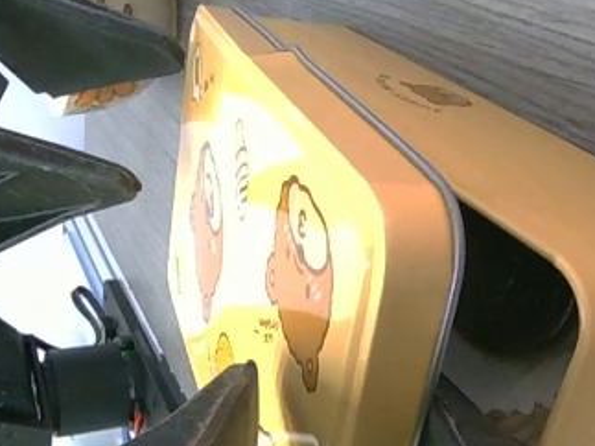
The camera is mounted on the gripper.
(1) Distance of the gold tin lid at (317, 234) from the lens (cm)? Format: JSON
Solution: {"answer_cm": 12.9}
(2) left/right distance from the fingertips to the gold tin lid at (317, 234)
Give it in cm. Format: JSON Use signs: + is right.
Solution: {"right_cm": -0.2}
